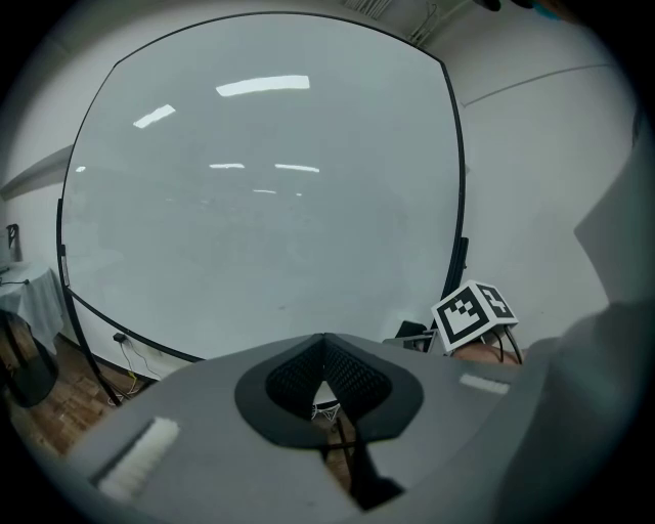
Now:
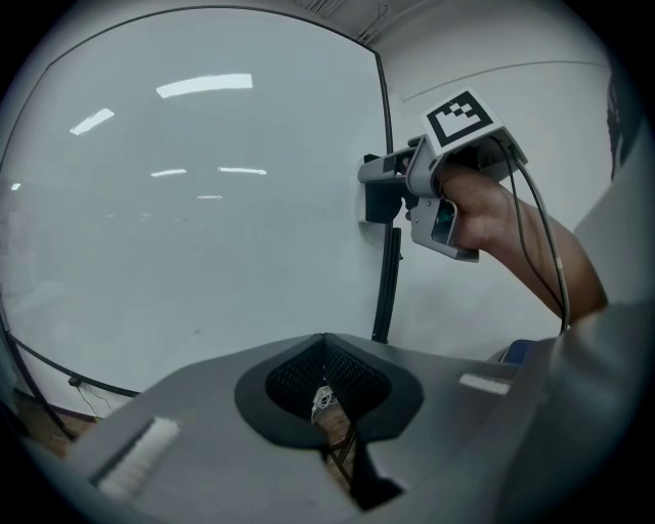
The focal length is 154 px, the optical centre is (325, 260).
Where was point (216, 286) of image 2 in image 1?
[310, 269]
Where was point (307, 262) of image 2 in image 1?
[388, 260]
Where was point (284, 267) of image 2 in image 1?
[369, 262]
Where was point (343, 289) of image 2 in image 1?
[412, 289]
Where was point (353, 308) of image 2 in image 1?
[417, 308]
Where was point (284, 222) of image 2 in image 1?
[374, 222]
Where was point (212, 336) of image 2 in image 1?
[295, 313]
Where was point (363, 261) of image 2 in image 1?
[433, 266]
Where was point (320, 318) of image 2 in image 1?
[389, 312]
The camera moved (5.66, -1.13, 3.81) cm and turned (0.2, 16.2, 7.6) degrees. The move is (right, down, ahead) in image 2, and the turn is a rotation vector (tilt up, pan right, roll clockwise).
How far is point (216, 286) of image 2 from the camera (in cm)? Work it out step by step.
Match in image 1: (310, 269)
Lens distortion: too large to triangulate
Depth ≈ 17.1 cm
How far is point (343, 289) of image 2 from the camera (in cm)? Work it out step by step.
Match in image 1: (412, 289)
Lens distortion: too large to triangulate
Depth ≈ 25.6 cm
